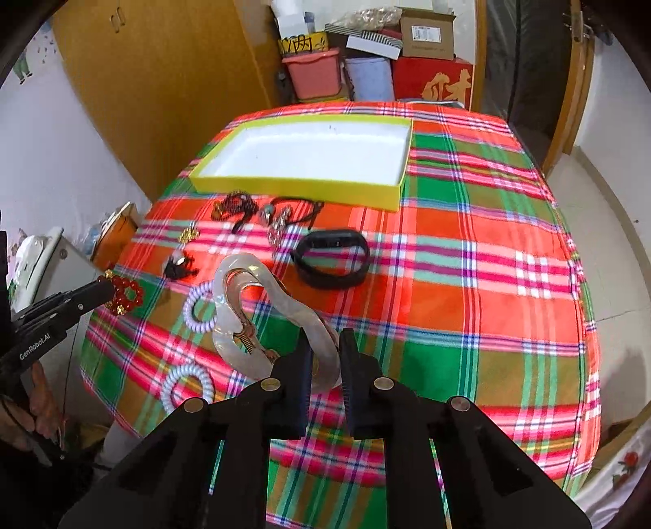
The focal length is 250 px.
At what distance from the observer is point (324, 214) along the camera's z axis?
0.815 ft

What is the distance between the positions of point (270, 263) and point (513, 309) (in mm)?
218

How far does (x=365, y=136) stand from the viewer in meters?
0.313

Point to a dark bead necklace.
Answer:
[238, 208]

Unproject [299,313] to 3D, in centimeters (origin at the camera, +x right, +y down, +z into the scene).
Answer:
(-1.2, 1.9, 11.9)

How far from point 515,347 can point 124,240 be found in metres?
1.094

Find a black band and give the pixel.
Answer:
(332, 259)

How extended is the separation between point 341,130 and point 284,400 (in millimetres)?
354

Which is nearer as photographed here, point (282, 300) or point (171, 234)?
point (282, 300)

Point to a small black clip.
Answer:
(179,267)

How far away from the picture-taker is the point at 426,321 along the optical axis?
0.571 ft

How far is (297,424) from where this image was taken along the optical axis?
2.42 inches

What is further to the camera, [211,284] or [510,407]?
[211,284]

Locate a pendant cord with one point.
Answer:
[281, 216]

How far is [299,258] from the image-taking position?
205 mm

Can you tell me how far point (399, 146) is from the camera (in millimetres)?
291

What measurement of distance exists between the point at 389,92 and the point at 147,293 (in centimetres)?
113.5

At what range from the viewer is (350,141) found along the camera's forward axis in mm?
313

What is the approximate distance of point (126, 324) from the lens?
224 mm

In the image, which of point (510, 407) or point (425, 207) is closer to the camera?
point (510, 407)

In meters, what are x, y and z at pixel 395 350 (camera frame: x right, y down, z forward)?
(0.052, 0.055, 0.168)
